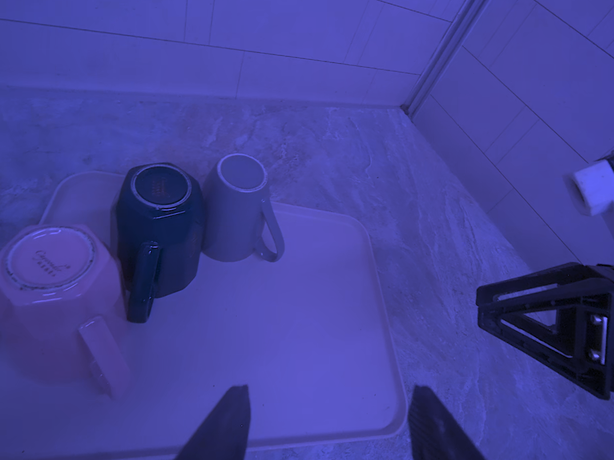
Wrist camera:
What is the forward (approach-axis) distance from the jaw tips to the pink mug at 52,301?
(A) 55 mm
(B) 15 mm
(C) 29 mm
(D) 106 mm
(D) 106 mm
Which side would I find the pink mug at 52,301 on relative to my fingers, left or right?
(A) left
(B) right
(A) left
